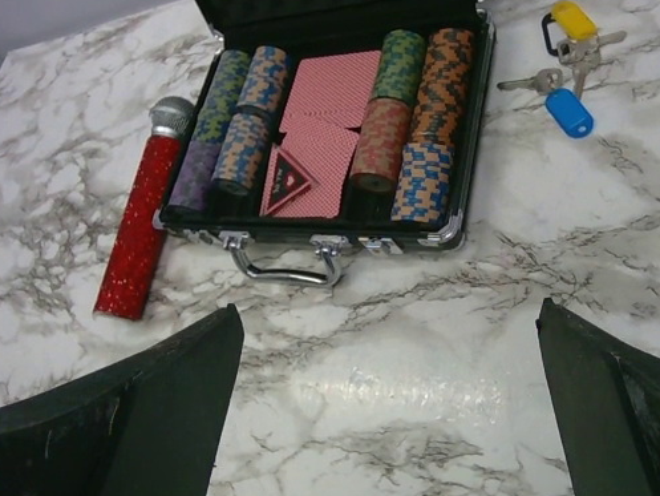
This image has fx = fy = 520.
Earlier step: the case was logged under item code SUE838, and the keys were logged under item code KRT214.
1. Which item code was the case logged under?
The case was logged under item code SUE838.
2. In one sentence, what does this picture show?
An open case of poker chips and playing cards sits on a marble-patterned surface, with a red glittery microphone on its left and some keys with coloured tags on its right.
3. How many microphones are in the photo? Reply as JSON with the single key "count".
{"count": 1}
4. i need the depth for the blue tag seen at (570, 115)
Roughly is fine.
40 cm, roughly.
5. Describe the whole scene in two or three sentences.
A black case with silver trim lies open on a white and grey marble-patterned surface, holding rows of colourful poker chips and red-backed playing cards. A microphone with a sparkly red handle lies to its left, and keys with yellow and blue tags lie at the upper right. Two dark gripper fingers reach in from the bottom corners.
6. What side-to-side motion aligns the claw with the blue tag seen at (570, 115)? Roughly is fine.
13 cm right or so.
